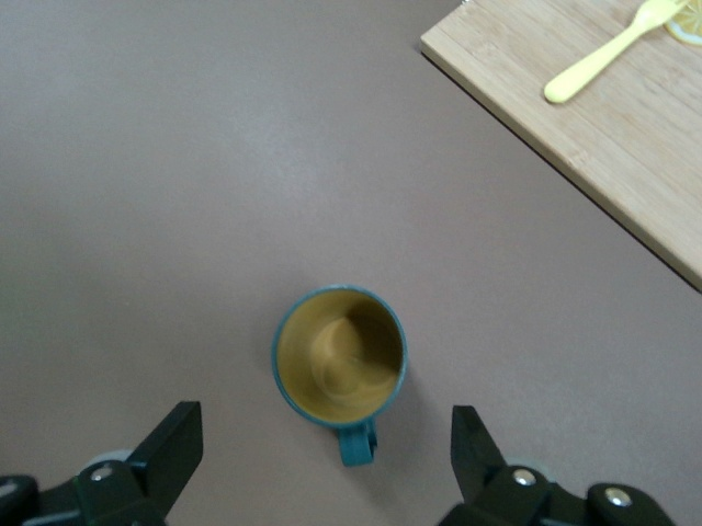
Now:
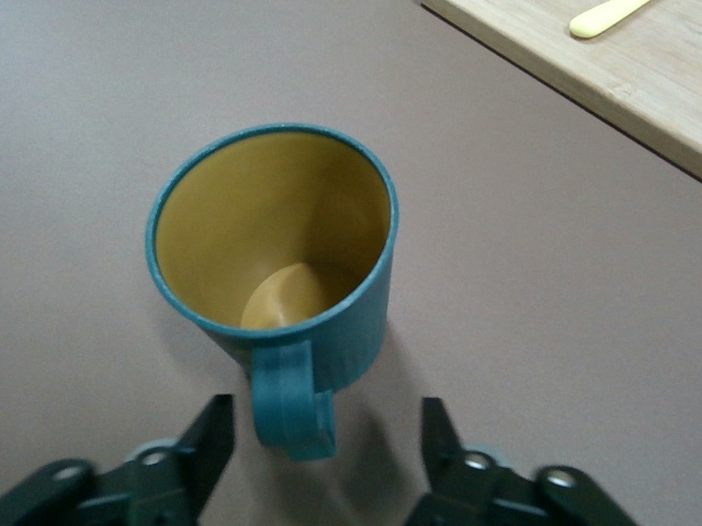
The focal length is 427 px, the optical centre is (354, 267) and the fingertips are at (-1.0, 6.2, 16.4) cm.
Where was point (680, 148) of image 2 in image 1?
[618, 211]
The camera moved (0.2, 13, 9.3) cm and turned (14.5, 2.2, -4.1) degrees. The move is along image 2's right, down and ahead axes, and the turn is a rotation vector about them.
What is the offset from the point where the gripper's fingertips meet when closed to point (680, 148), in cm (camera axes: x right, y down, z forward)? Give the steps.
Match in image 1: (618, 211)
Lens distortion: small
With the camera's turn undone = (618, 211) rotated by (-14.5, -2.2, 4.1) degrees = (596, 338)
Disparity in y = 338 − 148 = 190 px
Pixels from centre = 338 − 267 = 71 px
Depth = (focal length × move down − pixels from centre × move ahead) ÷ disparity = (427 × 13 − 71 × 9.3) ÷ 190 = (5551 − 660.3) ÷ 190 = 4890.7 ÷ 190 = 25.7 cm
Right of the camera ≈ 19.9 cm
Down from the camera ≈ -7.3 cm
From the fingertips = (right, down, depth) − fingertips = (19.9, -7.3, 25.7) − (-1.0, 6.2, 16.4) = (20.9, -13.5, 9.3) cm
Would the fingertips close on that exact spot? no
